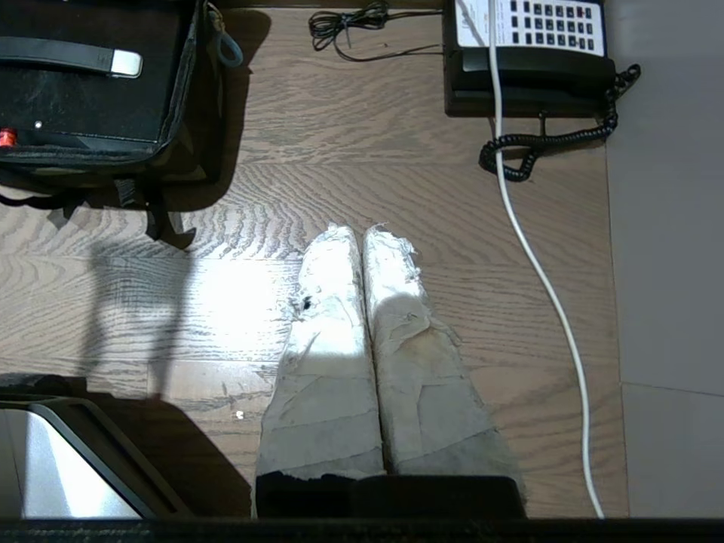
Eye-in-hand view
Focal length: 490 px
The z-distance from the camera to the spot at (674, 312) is 557 millimetres.
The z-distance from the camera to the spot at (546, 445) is 643 millimetres.
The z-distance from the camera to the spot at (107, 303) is 609 millimetres.
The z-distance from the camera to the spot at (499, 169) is 661 millimetres.
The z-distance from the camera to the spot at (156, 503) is 384 millimetres.
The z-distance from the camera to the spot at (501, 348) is 649 millimetres.
